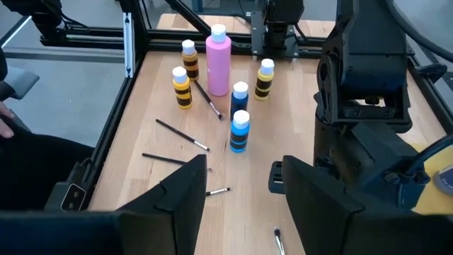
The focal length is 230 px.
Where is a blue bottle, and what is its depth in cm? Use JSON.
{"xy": [241, 117], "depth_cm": 39.0}
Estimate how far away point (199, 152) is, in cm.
46.1
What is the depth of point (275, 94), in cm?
55.3
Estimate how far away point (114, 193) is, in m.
0.41
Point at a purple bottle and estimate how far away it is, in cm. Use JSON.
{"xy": [217, 41], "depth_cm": 43.5}
